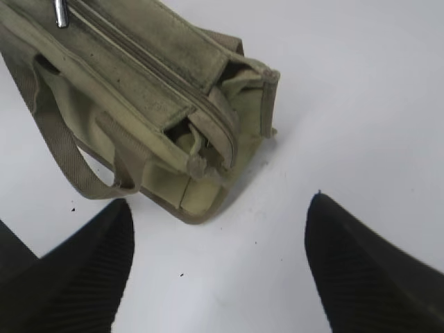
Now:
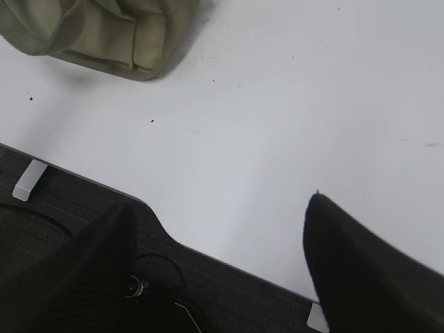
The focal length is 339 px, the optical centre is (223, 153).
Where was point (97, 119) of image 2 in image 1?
hidden
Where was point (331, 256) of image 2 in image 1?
on the gripper
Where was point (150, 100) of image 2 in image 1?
[189, 247]
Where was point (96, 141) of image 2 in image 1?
hidden
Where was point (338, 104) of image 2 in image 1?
hidden
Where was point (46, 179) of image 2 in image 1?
hidden
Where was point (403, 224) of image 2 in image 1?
out of view
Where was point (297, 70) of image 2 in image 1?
hidden
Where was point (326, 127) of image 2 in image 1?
hidden
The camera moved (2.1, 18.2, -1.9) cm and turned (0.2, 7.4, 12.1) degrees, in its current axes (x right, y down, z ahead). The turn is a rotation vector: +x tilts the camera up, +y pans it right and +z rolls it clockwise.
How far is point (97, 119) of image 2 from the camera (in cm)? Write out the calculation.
In image 1: hidden, so can't triangulate
Depth ≈ 39.4 cm
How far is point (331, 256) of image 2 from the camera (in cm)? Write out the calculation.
In image 1: it moves with the camera, so can't triangulate
Depth ≈ 9.6 cm
